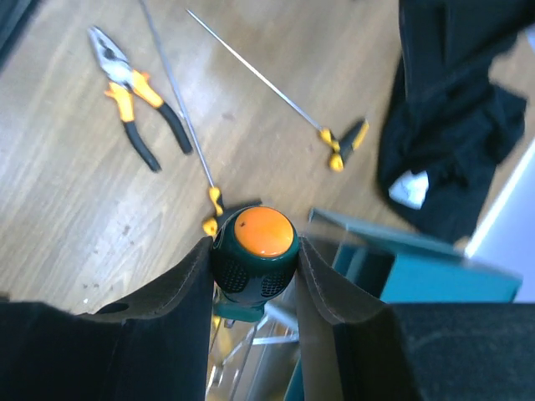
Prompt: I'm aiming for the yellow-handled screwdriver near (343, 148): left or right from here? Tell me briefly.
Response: Relative to the end effector, the yellow-handled screwdriver near (343, 148) falls on the right.

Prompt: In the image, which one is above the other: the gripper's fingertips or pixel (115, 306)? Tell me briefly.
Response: The gripper's fingertips appear above pixel (115, 306) in the image.

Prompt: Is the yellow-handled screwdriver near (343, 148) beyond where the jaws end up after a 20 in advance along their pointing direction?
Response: No

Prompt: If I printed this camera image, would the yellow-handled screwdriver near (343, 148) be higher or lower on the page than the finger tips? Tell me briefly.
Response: In the camera image, the yellow-handled screwdriver near (343, 148) appears higher than the finger tips.

